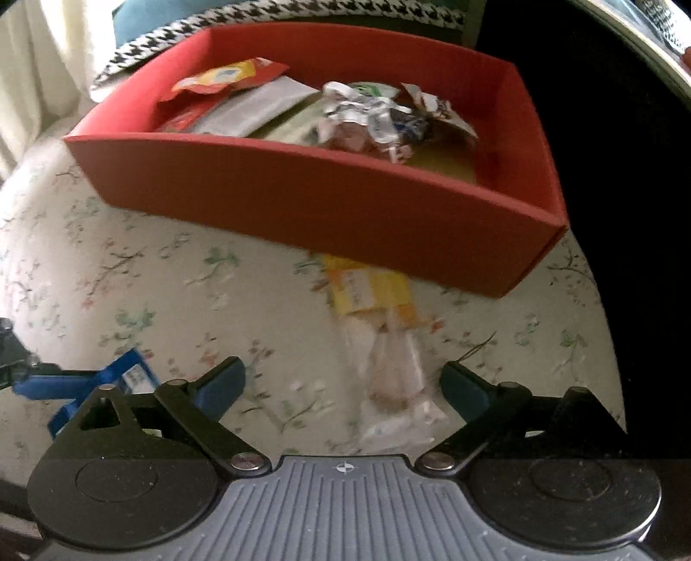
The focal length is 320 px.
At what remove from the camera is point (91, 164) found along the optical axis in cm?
14.9

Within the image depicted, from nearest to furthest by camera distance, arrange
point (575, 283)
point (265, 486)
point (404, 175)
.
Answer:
point (265, 486)
point (404, 175)
point (575, 283)

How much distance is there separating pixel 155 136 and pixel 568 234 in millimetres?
266

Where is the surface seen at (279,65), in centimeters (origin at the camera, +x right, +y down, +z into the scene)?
(-5.6, -19.4, 22.2)

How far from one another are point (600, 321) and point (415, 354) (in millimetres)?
136

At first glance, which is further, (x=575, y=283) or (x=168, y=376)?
(x=575, y=283)

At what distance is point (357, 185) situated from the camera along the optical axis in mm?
123

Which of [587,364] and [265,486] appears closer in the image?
[265,486]

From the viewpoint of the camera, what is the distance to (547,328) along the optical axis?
0.542 feet

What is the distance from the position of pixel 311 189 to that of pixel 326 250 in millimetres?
47

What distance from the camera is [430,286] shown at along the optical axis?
174 mm

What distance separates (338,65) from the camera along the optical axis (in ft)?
0.753

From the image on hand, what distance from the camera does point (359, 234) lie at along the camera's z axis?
0.153 meters

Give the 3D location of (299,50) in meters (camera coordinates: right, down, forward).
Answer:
(-0.041, -0.213, 0.223)

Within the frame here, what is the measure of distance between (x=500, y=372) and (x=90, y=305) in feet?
0.828

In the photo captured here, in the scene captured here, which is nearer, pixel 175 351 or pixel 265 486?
pixel 265 486

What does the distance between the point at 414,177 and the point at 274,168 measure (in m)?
0.057

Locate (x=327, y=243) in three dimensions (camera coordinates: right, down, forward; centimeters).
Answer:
(-0.9, -2.5, 16.7)

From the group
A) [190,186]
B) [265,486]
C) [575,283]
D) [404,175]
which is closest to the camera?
[265,486]

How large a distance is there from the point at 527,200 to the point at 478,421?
4.70 inches

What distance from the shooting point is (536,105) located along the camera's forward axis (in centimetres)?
19.7

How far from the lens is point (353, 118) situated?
6.57 inches

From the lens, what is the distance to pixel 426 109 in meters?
0.196
